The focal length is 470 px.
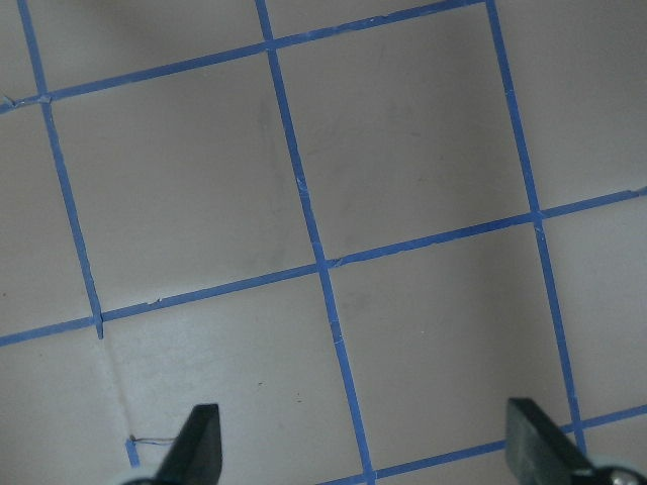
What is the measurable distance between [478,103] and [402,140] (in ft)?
0.294

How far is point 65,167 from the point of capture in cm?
49.3

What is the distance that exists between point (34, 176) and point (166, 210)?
142 millimetres

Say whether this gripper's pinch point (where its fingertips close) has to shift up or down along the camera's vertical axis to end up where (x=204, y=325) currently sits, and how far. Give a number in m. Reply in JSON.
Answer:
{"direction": "down", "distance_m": 0.032}

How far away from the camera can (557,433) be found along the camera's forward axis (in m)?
0.121

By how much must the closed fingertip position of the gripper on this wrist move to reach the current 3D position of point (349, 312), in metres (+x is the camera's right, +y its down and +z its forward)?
(0.014, 0.018, 0.349)

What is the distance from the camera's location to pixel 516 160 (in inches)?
19.83

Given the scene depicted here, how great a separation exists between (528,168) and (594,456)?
331mm

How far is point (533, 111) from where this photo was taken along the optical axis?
0.501 m

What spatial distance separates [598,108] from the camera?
50.2 centimetres

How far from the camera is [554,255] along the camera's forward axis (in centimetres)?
51.0

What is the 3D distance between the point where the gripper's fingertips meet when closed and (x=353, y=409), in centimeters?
37.6

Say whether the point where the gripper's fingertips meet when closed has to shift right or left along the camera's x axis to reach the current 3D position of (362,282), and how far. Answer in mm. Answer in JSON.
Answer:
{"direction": "right", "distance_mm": 28}

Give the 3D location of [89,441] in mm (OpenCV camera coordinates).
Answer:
(-257, 216, 510)

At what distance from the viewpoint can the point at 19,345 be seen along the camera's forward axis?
50.2 centimetres

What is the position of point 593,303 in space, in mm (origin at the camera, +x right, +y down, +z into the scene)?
(294, 67, 514)

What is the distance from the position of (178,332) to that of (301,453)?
188mm

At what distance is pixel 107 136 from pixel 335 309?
301 millimetres

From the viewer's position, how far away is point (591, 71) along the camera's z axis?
500 millimetres

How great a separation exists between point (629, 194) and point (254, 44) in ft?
1.420

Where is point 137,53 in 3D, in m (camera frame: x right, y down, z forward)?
(-0.195, -0.198, 0.489)

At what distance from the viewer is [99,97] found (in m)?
0.490
